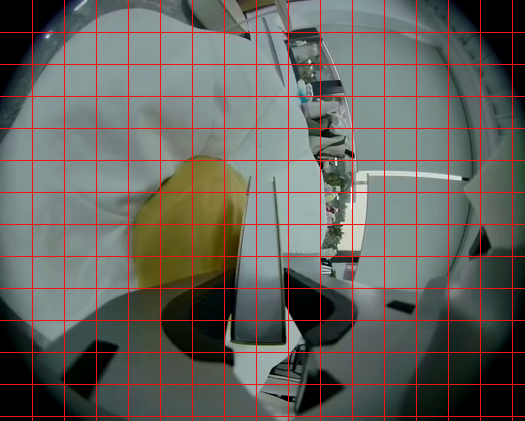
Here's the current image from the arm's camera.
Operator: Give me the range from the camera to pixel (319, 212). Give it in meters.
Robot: It's roughly 0.524 metres from the lens.
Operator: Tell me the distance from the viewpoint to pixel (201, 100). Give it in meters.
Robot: Approximately 0.098 metres.
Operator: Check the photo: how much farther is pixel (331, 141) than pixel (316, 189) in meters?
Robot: by 0.194 metres
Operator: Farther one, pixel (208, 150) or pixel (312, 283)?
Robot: It's pixel (208, 150).
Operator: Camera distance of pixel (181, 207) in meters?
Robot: Around 0.118 metres.
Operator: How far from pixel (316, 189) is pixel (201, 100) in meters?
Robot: I get 0.503 metres.
